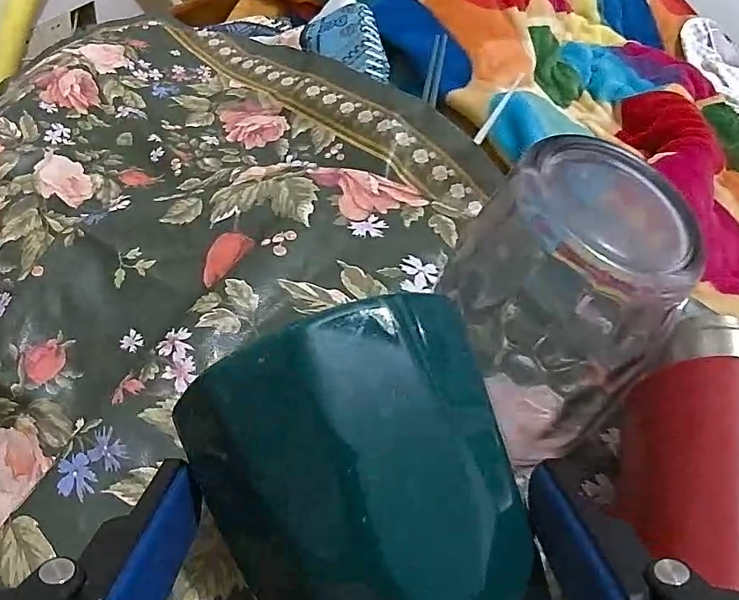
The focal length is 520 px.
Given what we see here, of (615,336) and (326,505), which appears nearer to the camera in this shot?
(326,505)

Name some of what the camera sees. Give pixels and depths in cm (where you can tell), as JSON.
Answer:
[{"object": "floral tablecloth", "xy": [29, 296], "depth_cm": 18.6}, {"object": "clear glass", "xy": [576, 296]}, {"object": "dark green cup", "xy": [366, 514], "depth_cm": 8.3}, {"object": "red flask", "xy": [719, 464], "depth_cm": 10.2}]

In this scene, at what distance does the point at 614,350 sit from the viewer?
116 mm

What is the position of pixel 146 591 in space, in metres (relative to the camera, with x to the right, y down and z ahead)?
(-0.040, 0.051, 0.075)

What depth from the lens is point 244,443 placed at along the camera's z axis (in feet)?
0.30

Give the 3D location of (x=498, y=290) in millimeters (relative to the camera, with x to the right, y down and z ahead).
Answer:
(31, -3, 123)

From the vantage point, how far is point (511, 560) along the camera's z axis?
90mm

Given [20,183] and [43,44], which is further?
[43,44]

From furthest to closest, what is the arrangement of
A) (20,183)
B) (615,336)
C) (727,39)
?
(727,39)
(20,183)
(615,336)

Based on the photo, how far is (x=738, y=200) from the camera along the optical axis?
0.42 m

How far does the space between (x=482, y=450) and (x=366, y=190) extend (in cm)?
14.8

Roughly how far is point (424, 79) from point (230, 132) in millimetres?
158

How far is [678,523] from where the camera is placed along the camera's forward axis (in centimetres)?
10.0

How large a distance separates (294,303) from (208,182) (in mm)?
81

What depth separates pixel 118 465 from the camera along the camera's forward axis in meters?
0.14

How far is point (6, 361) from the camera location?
17.1cm

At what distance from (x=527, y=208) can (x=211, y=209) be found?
0.467ft

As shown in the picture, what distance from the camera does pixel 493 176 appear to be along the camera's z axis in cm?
36.3
